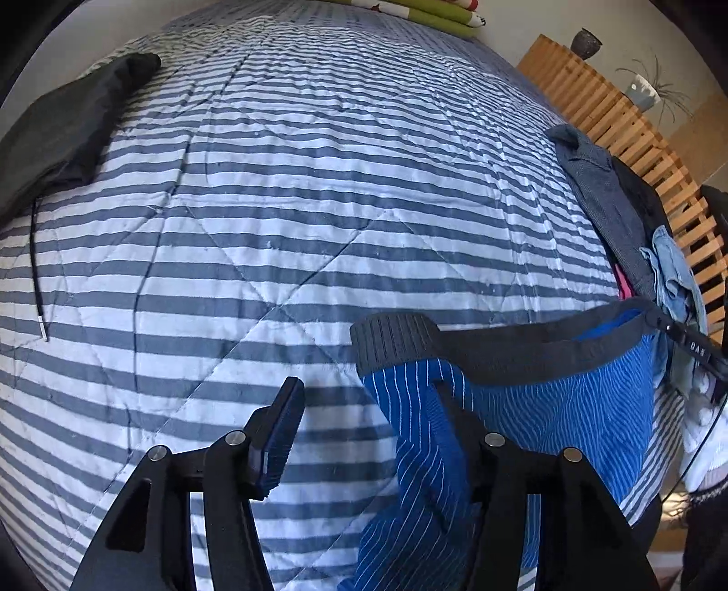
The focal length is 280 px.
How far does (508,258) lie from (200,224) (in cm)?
23.7

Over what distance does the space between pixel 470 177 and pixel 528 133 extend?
0.864 ft

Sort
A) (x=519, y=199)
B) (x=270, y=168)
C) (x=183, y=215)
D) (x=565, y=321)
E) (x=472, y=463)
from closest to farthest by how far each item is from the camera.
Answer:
1. (x=472, y=463)
2. (x=183, y=215)
3. (x=270, y=168)
4. (x=565, y=321)
5. (x=519, y=199)

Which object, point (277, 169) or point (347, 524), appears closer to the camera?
point (347, 524)

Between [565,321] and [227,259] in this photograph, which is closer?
[227,259]

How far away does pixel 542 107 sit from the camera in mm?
467

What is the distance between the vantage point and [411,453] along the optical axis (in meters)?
0.131

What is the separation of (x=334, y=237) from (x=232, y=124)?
0.501 feet

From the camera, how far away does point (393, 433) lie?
145 mm

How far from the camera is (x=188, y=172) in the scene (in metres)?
0.160

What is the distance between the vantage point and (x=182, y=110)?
176 mm

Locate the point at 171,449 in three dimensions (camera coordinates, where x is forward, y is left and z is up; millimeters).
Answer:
(109, 101, -71)

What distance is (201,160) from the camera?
166mm

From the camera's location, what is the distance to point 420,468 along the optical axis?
0.125m

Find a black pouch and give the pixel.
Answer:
(68, 131)

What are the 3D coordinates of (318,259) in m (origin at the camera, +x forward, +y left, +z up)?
(0.166, 0.028, 0.033)

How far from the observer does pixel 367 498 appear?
0.129 metres

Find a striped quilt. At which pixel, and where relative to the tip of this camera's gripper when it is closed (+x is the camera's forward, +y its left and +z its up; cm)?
(296, 204), offset (4.4, 4.6, 10.8)

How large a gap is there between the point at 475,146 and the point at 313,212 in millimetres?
225
